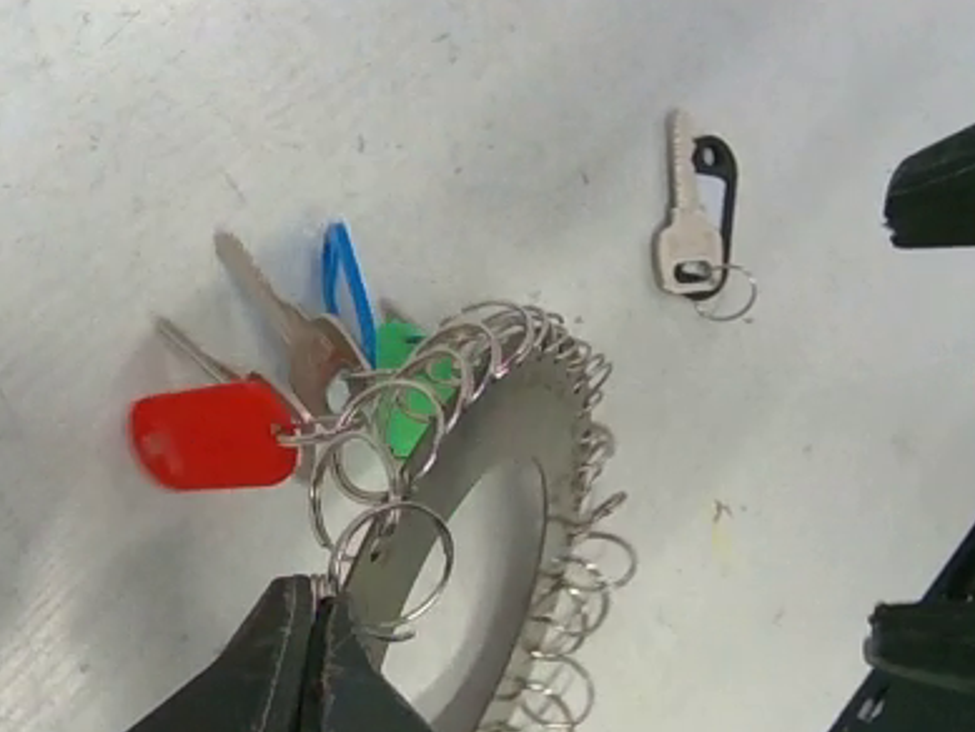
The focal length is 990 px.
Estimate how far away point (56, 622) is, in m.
0.215
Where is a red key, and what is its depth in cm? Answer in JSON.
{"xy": [204, 439], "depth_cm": 20.6}
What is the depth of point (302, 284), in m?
0.236
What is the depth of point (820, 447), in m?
0.337
